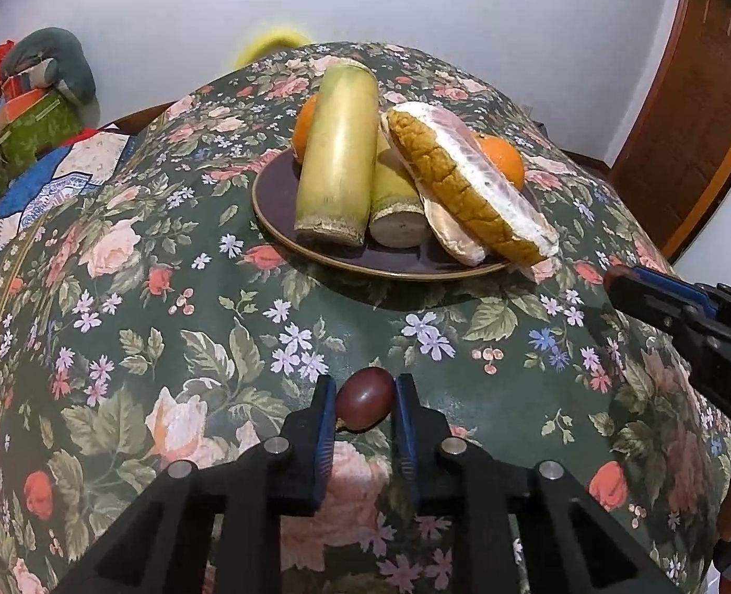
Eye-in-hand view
1. What's the camera's distance to point (603, 430)? (Unit: cm) No need to be exact.
Looking through the camera, point (603, 430) is about 11 centimeters away.
2. How far off is point (603, 430) from point (143, 136)? (Unit: cm) No need to be exact.
Point (603, 430) lies at a distance from point (143, 136) of about 67 centimeters.
3. Let me know the depth of point (143, 136). (Unit: cm) No need to be exact.
Point (143, 136) sits 40 centimeters from the camera.
4. Camera-to-point (115, 133) range? (Unit: cm) No need to be exact.
The depth of point (115, 133) is 56 centimeters.
5. When you look at this picture and think about how far things are from the camera, which would you say is nearer, point (610, 138) or point (322, 400)?
Comparing point (610, 138) and point (322, 400), the smaller distance from the camera belongs to point (322, 400).
6. What's the spatial distance between point (322, 400) and point (466, 221)? (Unit: cm) No need to be exact.
Point (322, 400) and point (466, 221) sit about 10 centimeters from each other.
7. Report the depth value at point (604, 363). (Unit: cm) No need to be exact.
By my estimate, point (604, 363) is 14 centimeters from the camera.
8. Point (466, 221) is how far from the camera? (Unit: cm) No need to be exact.
The distance from the camera to point (466, 221) is 14 centimeters.
